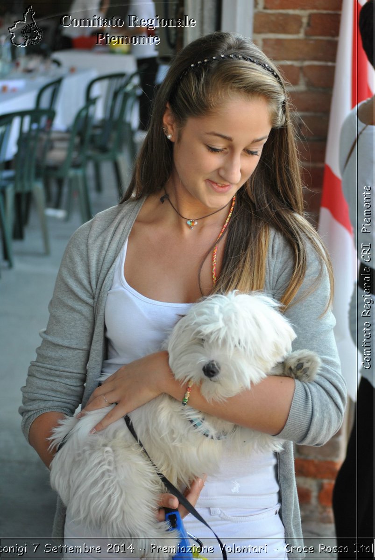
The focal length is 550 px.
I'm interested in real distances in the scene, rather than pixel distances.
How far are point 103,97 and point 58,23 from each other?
4182 millimetres

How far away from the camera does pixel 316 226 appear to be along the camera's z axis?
7.29ft

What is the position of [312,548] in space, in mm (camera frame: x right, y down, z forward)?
(397, 857, 1744)

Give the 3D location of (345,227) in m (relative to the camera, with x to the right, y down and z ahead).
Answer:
(0.58, -0.19, 1.99)

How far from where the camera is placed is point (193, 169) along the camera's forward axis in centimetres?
126

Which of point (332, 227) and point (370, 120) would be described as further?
point (332, 227)

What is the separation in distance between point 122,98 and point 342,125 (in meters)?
4.55

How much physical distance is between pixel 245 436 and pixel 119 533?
335 millimetres

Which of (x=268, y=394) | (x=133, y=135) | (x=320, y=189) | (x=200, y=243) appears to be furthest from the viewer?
(x=133, y=135)

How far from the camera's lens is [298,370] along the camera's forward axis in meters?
1.17

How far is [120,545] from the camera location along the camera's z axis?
118 cm

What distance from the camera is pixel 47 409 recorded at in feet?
4.41

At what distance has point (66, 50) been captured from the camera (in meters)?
7.60

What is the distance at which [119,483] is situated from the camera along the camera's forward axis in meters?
1.12

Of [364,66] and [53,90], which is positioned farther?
[53,90]

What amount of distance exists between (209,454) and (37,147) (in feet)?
13.9

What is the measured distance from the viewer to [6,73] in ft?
20.8

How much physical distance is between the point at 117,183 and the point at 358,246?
510 cm

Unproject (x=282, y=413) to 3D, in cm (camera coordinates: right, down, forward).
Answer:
(20, 28, 113)

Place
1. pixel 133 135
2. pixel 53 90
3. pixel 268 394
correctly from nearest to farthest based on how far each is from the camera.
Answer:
pixel 268 394
pixel 53 90
pixel 133 135

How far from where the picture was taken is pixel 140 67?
235 cm

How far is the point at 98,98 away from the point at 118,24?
395 centimetres
